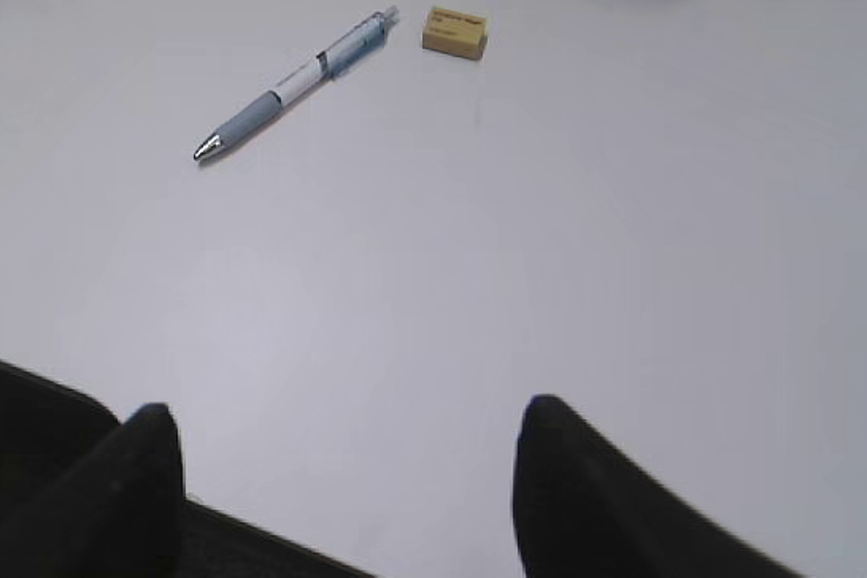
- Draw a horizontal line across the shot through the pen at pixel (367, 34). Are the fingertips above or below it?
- Below.
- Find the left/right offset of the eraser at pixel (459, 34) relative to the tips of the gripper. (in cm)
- 6.4 cm to the right.
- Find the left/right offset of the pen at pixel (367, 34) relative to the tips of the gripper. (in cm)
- 1.4 cm to the right.
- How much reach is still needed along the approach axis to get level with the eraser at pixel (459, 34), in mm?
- 345 mm.
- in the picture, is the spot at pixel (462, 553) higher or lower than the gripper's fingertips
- Lower.
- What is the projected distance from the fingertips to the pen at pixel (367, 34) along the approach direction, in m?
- 0.347 m.
